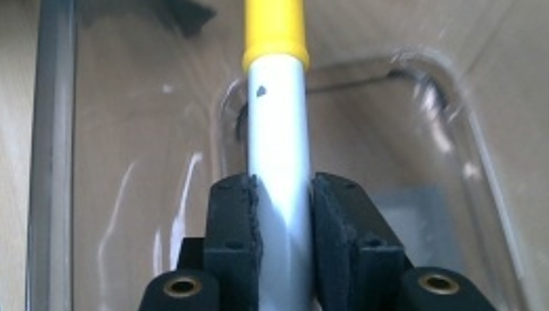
Q: distance from camera to the surface at (510, 47) (centimetres)?
A: 23.9
Q: Along the viewing direction, how far away is the surface at (501, 242) (centimetres)?
A: 20.5
Q: Hey, which is nearer the camera, the surface at (49, 78) or the surface at (226, 5)?
A: surface at (49, 78)
Q: What distance is the surface at (476, 120) from the camera at (centimetres)?
A: 22.7
Q: the depth at the surface at (339, 173) (centimetres)?
A: 22.0
Q: How much distance separates the camera from the surface at (303, 278) (centimetres)?
A: 9.2
Q: From the surface at (49, 78), how far is the surface at (303, 278) (centimetres)?
A: 7.2
Q: Measure the surface at (501, 242) to the surface at (510, 47), straight line. Report lengths in centimetres.
A: 10.0
